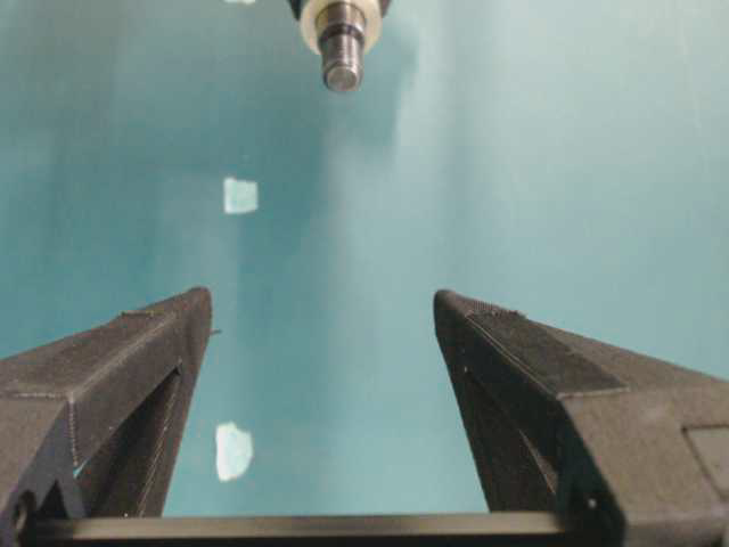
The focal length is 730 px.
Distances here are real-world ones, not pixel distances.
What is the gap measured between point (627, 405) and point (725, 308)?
9.15 inches

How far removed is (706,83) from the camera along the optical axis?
313 mm

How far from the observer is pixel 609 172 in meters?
0.296

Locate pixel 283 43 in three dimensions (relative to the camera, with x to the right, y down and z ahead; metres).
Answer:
(-0.028, -0.092, 0.297)

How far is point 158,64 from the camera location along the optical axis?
0.944 feet

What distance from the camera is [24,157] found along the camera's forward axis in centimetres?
27.4

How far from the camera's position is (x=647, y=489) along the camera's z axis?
0.069 m

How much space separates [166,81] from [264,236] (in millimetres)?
75

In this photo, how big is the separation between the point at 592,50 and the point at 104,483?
0.276 metres

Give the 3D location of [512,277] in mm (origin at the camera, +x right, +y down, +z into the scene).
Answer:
(62, 3, 277)

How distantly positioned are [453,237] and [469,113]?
5.5 cm

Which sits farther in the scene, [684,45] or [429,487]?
[684,45]

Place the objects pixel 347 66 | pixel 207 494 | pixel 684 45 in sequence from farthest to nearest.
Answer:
pixel 684 45 > pixel 207 494 > pixel 347 66

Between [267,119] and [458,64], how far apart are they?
84 mm

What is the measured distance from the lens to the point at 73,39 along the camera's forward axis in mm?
287

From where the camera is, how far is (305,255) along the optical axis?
0.896 feet

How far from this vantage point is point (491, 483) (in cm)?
13.0

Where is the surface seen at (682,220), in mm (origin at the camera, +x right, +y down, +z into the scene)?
(134, -20, 293)

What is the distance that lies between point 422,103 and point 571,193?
0.231 feet

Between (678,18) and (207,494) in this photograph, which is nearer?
(207,494)

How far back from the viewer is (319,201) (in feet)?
0.919

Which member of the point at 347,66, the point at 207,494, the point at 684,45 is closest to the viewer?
the point at 347,66
